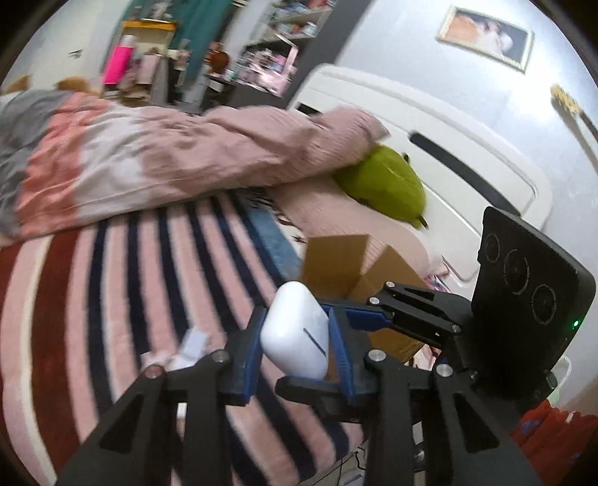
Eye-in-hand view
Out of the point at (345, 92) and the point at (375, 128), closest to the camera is the point at (375, 128).
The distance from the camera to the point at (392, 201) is 669 mm.
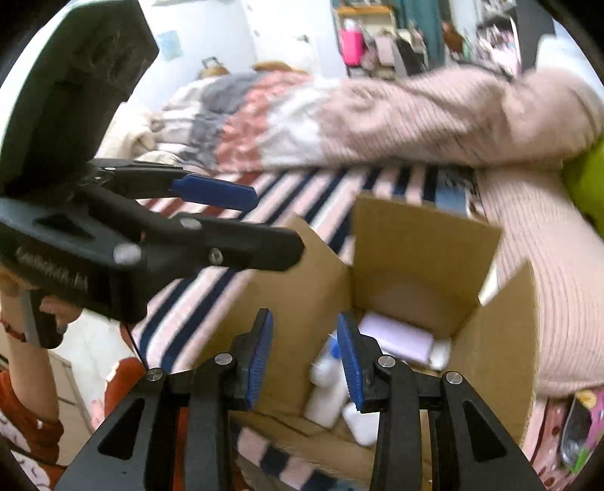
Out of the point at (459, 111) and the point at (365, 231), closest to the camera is the point at (365, 231).
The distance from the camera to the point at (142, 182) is 121 mm.
